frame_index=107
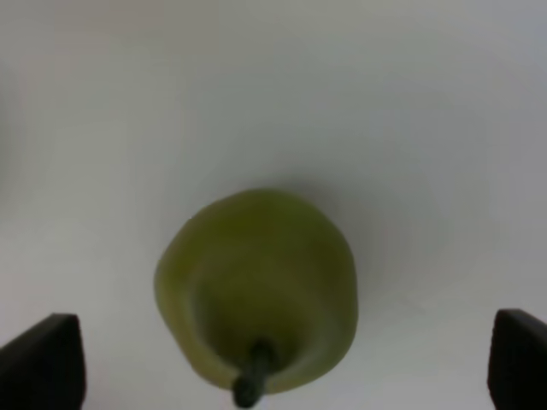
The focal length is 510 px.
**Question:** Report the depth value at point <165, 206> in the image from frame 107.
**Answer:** The depth at point <165, 206> in the image from frame 107 is 0.226 m.

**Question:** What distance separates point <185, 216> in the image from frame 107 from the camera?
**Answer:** Along the camera's viewing axis, point <185, 216> in the image from frame 107 is 0.226 m out.

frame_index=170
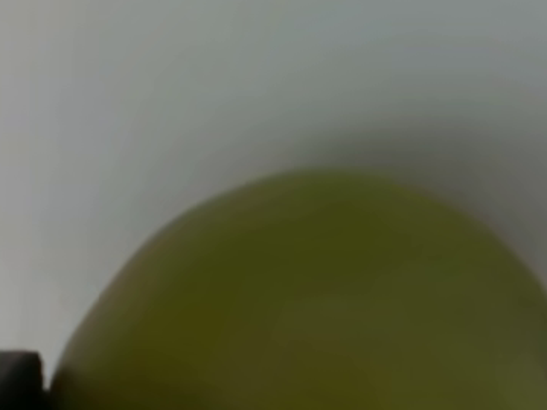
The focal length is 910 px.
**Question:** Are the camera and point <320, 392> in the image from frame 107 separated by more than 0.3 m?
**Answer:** no

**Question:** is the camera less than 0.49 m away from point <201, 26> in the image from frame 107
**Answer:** yes

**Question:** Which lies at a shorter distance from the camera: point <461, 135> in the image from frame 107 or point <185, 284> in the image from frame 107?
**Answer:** Comparing point <461, 135> in the image from frame 107 and point <185, 284> in the image from frame 107, the smaller distance from the camera belongs to point <185, 284> in the image from frame 107.

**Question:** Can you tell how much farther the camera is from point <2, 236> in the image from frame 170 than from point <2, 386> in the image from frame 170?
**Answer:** Point <2, 236> in the image from frame 170 is farther from the camera than point <2, 386> in the image from frame 170 by 0.056 m.

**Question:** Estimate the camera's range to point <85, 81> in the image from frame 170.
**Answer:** Along the camera's viewing axis, point <85, 81> in the image from frame 170 is 0.163 m out.

